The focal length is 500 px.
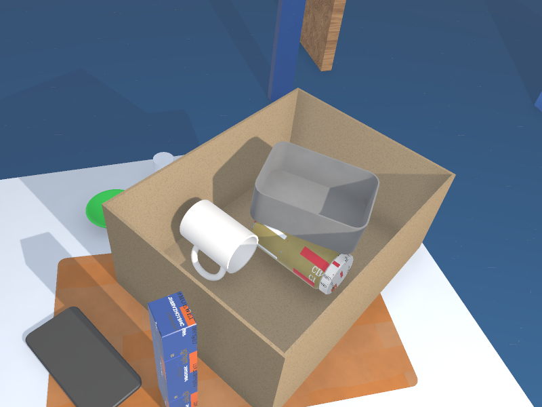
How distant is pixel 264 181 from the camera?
78.1 centimetres

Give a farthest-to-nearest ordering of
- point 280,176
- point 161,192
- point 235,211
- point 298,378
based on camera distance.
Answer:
point 235,211 → point 280,176 → point 161,192 → point 298,378

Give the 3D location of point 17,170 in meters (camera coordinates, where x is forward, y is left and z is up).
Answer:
(1.733, 0.882, 0.115)

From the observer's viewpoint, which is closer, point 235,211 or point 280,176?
point 280,176

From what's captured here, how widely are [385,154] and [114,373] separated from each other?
0.511 meters

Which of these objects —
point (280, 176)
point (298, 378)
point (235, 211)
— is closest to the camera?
point (298, 378)

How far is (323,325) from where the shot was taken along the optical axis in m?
0.568

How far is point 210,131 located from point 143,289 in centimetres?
137.4

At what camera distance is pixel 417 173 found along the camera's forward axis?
0.775 metres

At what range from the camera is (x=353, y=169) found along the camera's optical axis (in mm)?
753

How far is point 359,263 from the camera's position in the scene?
81.3 centimetres

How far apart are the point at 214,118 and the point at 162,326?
5.402 ft

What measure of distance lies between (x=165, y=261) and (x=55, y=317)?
0.222 meters

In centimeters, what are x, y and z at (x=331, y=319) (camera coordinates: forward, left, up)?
(58.4, -7.1, -13.6)

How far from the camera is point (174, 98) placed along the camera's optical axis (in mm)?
2122

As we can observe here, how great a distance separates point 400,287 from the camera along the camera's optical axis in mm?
792

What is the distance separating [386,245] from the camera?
623mm

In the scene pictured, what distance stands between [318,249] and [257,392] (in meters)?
0.222

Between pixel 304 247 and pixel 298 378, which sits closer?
pixel 298 378

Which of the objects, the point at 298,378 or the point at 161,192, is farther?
the point at 161,192

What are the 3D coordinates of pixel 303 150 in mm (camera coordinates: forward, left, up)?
(760, -49, 80)

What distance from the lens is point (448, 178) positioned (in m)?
0.726

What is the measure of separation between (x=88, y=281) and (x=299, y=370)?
348 millimetres
